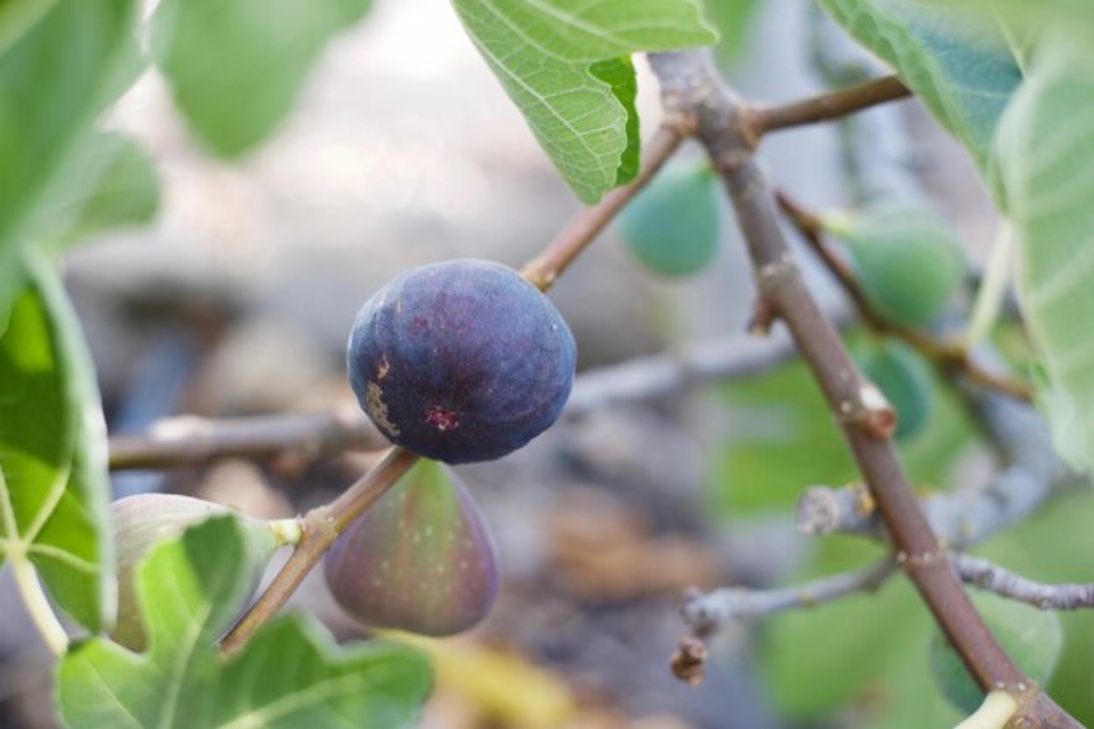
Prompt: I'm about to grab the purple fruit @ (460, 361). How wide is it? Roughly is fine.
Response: 42 mm

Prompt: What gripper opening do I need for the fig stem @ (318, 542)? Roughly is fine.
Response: 7 mm

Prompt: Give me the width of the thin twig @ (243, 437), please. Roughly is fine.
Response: 10 mm

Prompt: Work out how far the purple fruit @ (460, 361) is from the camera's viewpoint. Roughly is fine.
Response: 377 mm

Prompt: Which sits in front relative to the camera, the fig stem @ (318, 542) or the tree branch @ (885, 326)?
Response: The fig stem

